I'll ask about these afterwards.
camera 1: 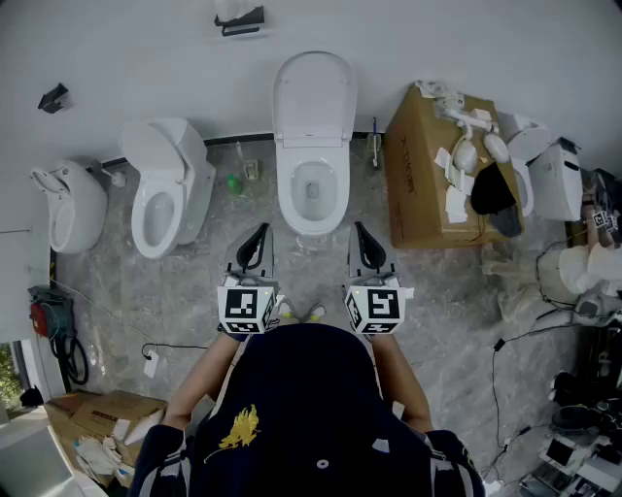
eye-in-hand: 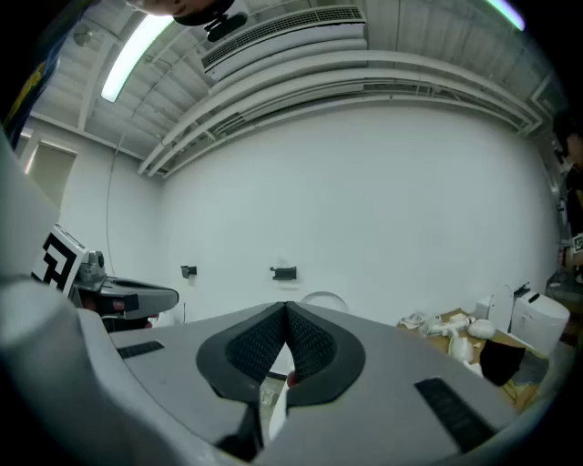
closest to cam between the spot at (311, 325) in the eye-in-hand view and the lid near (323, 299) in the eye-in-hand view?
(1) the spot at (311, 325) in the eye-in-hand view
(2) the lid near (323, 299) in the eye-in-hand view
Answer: (1)
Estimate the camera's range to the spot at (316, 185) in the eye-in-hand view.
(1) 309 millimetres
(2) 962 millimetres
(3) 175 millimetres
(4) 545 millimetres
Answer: (2)
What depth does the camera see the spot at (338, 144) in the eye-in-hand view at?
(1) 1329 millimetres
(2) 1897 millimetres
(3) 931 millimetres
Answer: (3)
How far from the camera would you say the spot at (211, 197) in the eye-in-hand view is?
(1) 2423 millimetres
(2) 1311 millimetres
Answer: (2)
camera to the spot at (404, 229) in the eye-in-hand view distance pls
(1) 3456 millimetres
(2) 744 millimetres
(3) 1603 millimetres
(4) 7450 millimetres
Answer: (2)
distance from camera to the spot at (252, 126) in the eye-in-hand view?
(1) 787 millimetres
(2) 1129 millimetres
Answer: (2)
